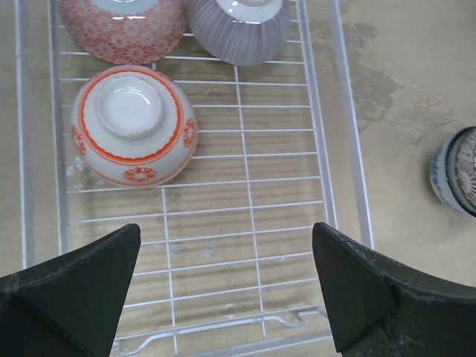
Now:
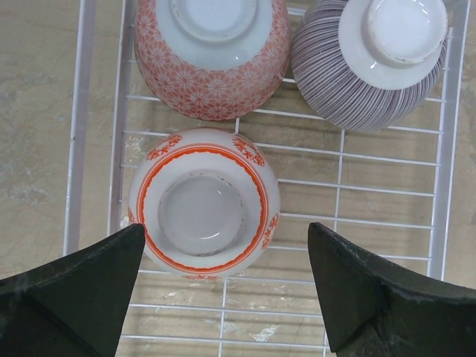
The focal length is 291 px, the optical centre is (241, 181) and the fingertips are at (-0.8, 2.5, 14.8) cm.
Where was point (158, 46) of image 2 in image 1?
[81, 0]
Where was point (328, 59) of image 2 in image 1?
[209, 8]
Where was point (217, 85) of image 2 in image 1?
[130, 26]
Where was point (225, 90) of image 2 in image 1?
[137, 31]
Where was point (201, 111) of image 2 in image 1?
[123, 55]
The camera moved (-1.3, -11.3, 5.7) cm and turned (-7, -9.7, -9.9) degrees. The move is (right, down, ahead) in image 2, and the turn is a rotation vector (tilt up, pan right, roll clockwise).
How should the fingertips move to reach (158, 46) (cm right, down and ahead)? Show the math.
Same point in image 1: (81, 0)
Lens distortion: small
Corrected for the turn = (81, 0) rotated by (7, 9.7, 9.9) degrees = (165, -61)
Disparity in y = -61 - 46 = -107 px
Pixels from centre = -61 - 181 = -242 px
Depth = (focal length * move down - pixels from centre * move ahead) / disparity = (291 * (-11.3) - (-242) * 5.7) / (-107) = (-3288.3 - (-1379.4)) / (-107) = -1908.9 / (-107) = 17.8 cm
Right of the camera = (x - centre x) * depth / focal length = (158 - 241) * 17.8 / 291 = -5.1 cm
Down from the camera = (y - centre y) * depth / focal length = (46 - 181) * 17.8 / 291 = -8.3 cm
From the fingertips = (right, down, depth) - fingertips = (-5.1, -8.3, 17.8) - (-0.8, 2.5, 14.8) = (-4.3, -10.8, 3.0) cm
Between the fingers? no
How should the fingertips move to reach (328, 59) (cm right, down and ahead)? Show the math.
Same point in image 1: (209, 8)
Lens distortion: small
Corrected for the turn = (209, 8) rotated by (7, 9.7, 9.9) degrees = (294, -44)
Disparity in y = -44 - 59 = -103 px
Pixels from centre = -44 - 181 = -225 px
Depth = (focal length * move down - pixels from centre * move ahead) / disparity = (291 * (-11.3) - (-225) * 5.7) / (-103) = (-3288.3 - (-1282.5)) / (-103) = -2005.8 / (-103) = 19.5 cm
Right of the camera = (x - centre x) * depth / focal length = (328 - 241) * 19.5 / 291 = 5.8 cm
Down from the camera = (y - centre y) * depth / focal length = (59 - 181) * 19.5 / 291 = -8.2 cm
From the fingertips = (right, down, depth) - fingertips = (5.8, -8.2, 19.5) - (-0.8, 2.5, 14.8) = (6.6, -10.7, 4.7) cm
Between the fingers? no
